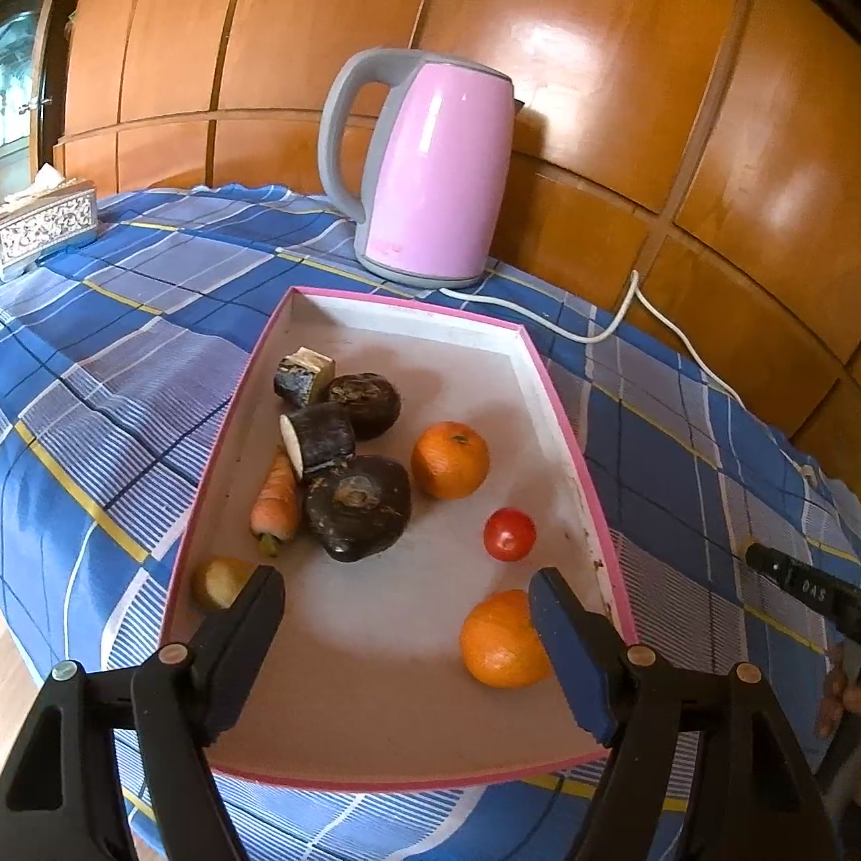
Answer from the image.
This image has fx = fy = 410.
which direction does the red tomato at (509, 533) need to be dragged to reach the carrot, right or left?
left

In the photo, is the tray at (366, 697) right or left of the red tomato at (509, 533)?
left

In the image, should the red tomato at (509, 533) move up or down to reach the tray at (366, 697)?
down

Would you say the red tomato at (509, 533) is wider than 2.4 in? Reply YES or NO.
NO

Compared to the carrot, which way vertically is the tray at (366, 697) in the image, down or up?
down

